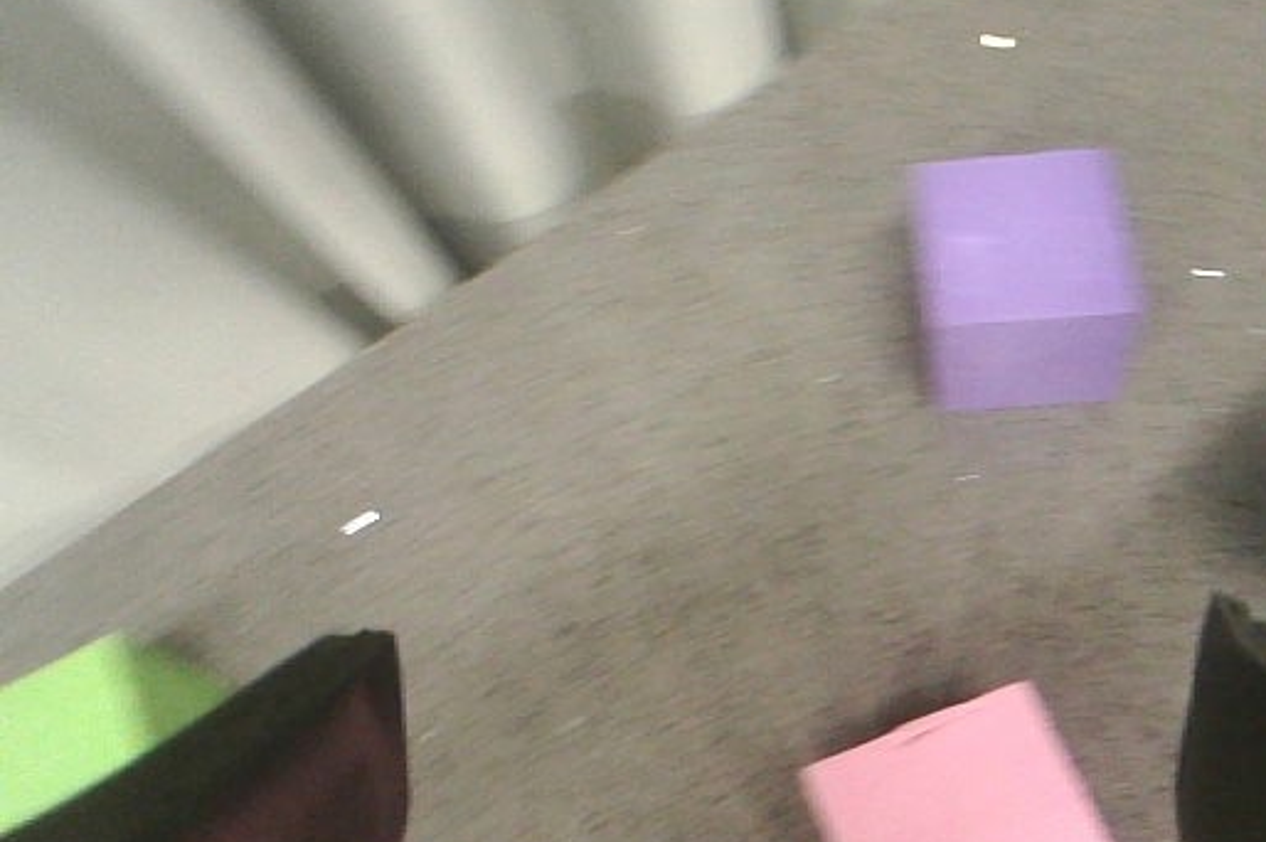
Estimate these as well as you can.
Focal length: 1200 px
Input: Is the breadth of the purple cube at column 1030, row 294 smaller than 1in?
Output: Nope
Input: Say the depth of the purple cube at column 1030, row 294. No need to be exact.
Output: Approximately 35cm
